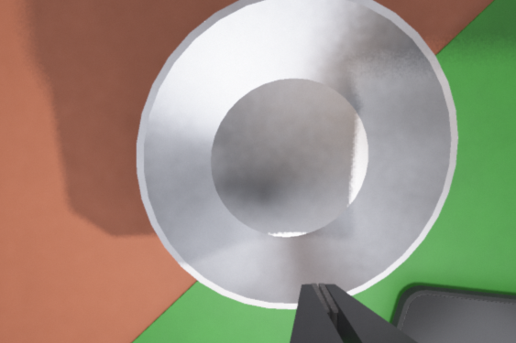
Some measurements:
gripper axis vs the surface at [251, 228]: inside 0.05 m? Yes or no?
yes
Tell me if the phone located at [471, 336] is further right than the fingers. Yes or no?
yes
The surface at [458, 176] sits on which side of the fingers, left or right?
right
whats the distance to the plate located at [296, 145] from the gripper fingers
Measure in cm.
7.4 cm
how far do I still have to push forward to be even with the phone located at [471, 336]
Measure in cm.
5.4 cm
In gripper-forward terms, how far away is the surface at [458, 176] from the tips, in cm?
6.2 cm
